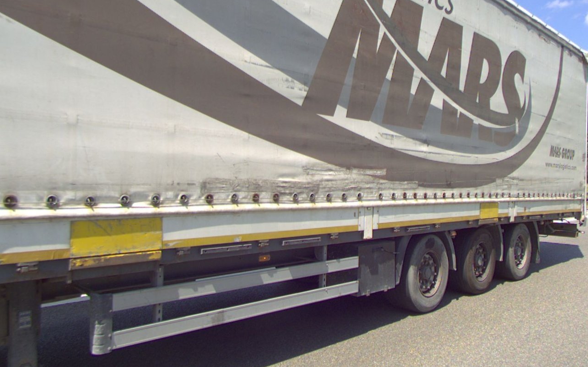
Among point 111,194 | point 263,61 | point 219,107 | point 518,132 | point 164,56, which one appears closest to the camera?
point 111,194

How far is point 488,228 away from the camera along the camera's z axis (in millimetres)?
6150

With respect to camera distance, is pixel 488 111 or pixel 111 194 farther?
pixel 488 111

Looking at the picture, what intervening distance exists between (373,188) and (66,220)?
273cm

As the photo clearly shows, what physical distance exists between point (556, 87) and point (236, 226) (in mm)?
6586

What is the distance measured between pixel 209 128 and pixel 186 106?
21 centimetres

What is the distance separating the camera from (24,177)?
7.87 feet

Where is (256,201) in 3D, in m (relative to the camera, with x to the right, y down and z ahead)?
(-0.28, 0.13, 3.43)

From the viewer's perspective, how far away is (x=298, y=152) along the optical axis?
372 centimetres

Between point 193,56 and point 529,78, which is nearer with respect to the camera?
point 193,56

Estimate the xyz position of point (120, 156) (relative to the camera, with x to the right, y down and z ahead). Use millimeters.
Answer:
(-1038, -155, 2721)

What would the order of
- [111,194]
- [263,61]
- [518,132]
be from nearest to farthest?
[111,194] < [263,61] < [518,132]

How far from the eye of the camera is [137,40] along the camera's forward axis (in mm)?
2796

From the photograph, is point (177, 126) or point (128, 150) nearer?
point (128, 150)

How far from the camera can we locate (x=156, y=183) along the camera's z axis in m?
2.91

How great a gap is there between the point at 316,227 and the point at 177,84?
1.63m

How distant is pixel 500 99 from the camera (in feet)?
20.5

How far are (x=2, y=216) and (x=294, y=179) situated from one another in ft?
6.63

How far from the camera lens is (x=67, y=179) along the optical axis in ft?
8.38

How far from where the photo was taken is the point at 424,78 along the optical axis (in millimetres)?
4987

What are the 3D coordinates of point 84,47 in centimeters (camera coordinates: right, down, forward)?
(-120, -75, 261)

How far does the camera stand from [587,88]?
874cm

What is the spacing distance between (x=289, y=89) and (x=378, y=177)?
4.26 ft
